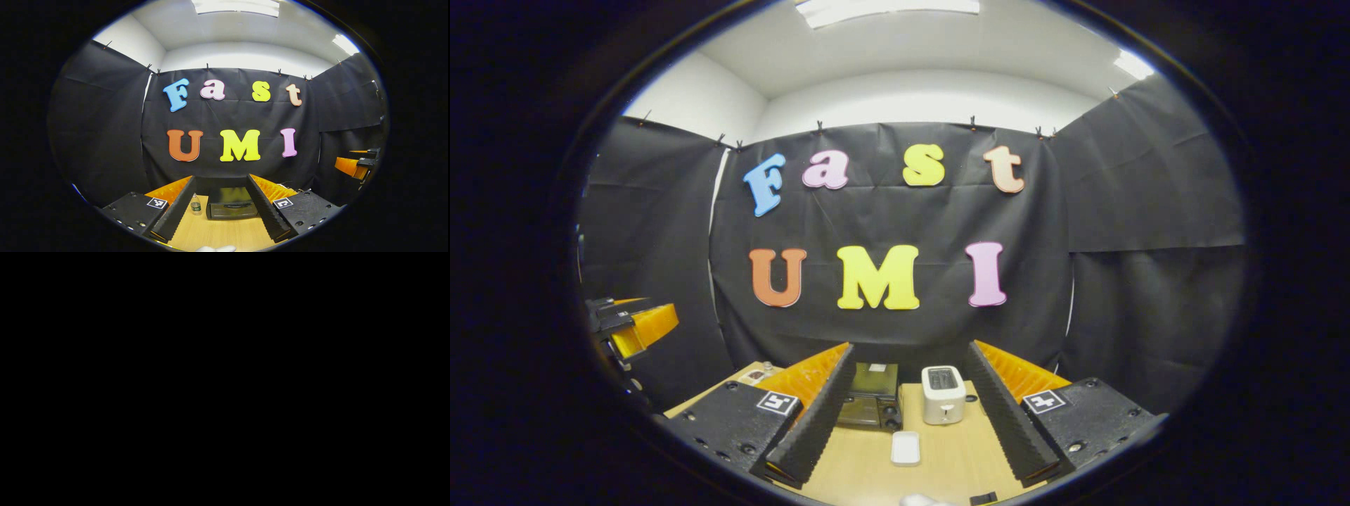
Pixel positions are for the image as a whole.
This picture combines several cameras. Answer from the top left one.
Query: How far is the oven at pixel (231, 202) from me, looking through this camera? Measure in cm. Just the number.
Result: 43.2
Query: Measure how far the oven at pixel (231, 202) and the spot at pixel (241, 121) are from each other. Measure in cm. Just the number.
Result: 71.9
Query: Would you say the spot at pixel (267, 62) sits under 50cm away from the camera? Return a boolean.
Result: False
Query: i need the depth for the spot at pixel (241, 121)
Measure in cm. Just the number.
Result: 94.8
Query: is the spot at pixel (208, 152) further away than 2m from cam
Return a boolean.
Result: False
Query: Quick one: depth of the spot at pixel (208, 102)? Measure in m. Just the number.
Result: 0.955
